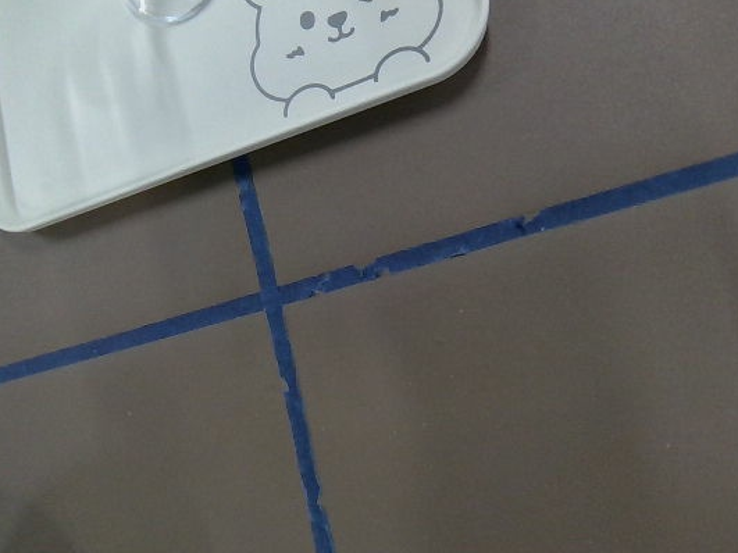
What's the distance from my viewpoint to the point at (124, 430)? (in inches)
roughly 14.0 in
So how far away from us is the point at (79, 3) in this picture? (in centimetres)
roughly 37.8 cm
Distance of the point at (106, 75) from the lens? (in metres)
roughly 0.369 m
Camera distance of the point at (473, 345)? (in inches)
roughly 11.7 in
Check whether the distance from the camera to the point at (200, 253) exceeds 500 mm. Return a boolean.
false
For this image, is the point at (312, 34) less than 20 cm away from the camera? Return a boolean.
false
